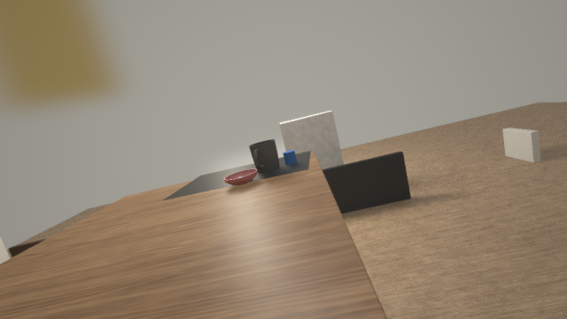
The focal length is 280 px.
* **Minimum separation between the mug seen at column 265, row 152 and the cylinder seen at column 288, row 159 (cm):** 1.8
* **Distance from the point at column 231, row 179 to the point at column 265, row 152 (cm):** 15.7
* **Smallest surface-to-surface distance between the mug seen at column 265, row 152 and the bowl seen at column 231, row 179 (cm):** 1.0
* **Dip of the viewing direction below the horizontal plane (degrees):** 10
